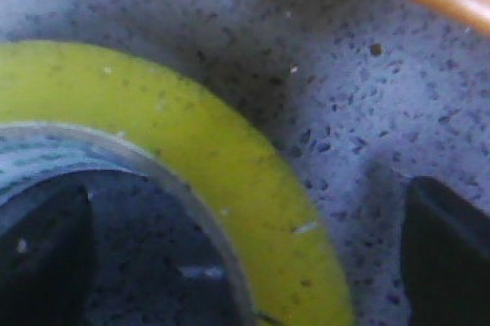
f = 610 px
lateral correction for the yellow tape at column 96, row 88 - left 2.3 cm
